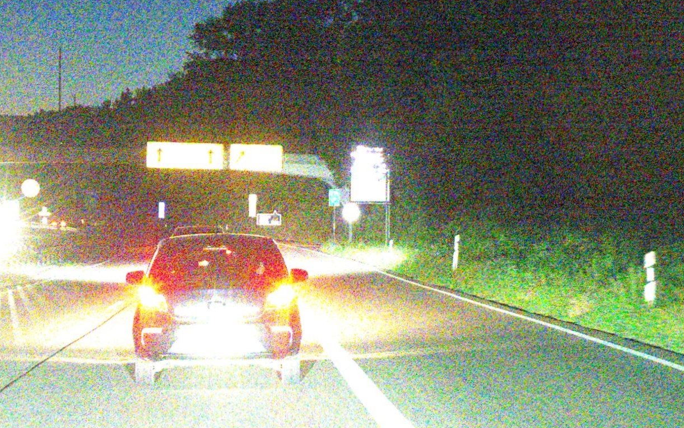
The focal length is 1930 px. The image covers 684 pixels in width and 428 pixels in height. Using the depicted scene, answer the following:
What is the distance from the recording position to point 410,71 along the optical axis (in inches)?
3026

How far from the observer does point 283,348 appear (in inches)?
678

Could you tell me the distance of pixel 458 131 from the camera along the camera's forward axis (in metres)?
70.0

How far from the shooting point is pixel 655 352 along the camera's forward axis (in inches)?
901

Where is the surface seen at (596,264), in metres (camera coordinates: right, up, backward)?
(5.31, -1.04, -40.50)

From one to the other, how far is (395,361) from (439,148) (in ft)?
160

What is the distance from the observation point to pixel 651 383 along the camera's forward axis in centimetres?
1868

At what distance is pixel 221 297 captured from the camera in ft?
56.6

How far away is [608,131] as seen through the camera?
42251 mm

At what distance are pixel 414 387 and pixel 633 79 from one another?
2037cm

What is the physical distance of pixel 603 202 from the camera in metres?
46.4

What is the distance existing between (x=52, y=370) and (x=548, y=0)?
74.6 feet

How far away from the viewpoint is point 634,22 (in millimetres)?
37814

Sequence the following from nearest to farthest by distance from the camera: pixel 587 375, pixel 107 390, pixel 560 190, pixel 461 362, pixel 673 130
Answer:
pixel 107 390
pixel 587 375
pixel 461 362
pixel 673 130
pixel 560 190

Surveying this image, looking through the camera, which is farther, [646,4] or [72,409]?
[646,4]

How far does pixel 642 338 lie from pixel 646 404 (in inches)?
357

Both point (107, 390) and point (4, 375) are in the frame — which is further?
point (4, 375)

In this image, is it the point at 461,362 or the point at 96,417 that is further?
the point at 461,362

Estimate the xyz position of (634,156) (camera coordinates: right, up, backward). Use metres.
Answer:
(6.24, 1.21, -41.46)

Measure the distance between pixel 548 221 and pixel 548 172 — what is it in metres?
3.19

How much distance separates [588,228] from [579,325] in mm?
21992

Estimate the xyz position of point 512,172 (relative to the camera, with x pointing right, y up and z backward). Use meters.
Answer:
(5.67, 1.35, -64.19)

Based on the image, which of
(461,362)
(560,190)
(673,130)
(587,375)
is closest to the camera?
(587,375)
